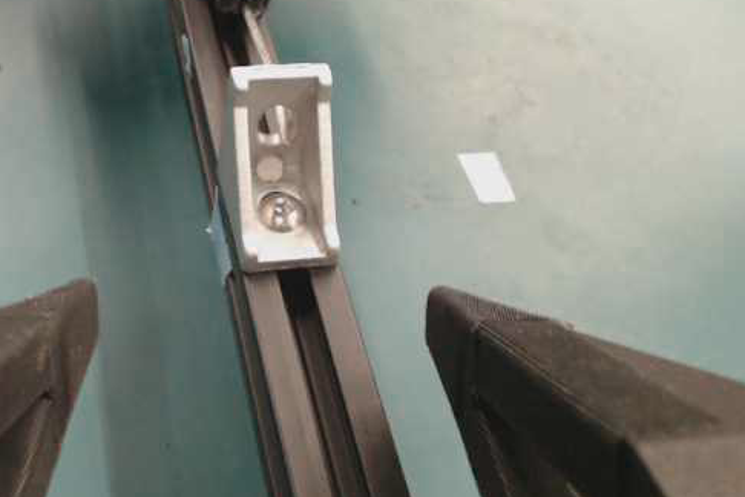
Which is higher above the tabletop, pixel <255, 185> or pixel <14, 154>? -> pixel <255, 185>
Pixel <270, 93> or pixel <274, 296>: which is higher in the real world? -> pixel <270, 93>
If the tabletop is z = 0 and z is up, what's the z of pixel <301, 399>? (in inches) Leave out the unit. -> 1.4
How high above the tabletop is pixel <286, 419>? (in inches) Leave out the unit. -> 1.4
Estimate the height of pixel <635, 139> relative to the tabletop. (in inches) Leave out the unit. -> 0.0
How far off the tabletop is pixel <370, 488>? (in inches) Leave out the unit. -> 1.5
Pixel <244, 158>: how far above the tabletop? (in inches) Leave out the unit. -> 2.0
